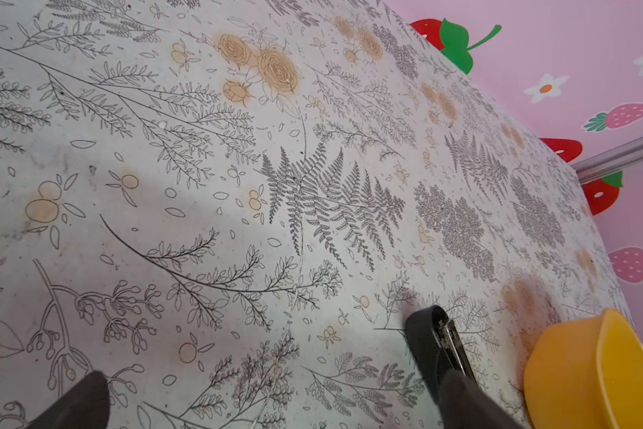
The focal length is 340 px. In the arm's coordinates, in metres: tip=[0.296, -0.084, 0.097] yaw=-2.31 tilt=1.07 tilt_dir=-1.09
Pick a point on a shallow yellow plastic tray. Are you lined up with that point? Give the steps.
Shallow yellow plastic tray: pixel (603, 409)
Where the gripper would land if it went straight down: (171, 394)
Error right in the picture ≈ 0.313 m
Error up in the picture ≈ -0.011 m
Picture right, in the arm's axes = (cos(yaw), sin(yaw)) = (cos(-2.31), sin(-2.31)) = (-0.674, -0.739)
Picture up, in the arm's axes = (-sin(yaw), cos(yaw)) = (0.739, -0.674)
Move = error right × picture right + error up × picture up = 0.313 × (-0.674, -0.739) + (-0.011) × (0.739, -0.674) = (-0.219, -0.224) m
Target = tip + move = (0.296, -0.084) + (-0.219, -0.224) = (0.077, -0.308) m
Length of the move = √((-0.219)² + (-0.224)²) = 0.313 m
Lined up (within 0.02 m)? 0.313 ≥ 0.02, so no
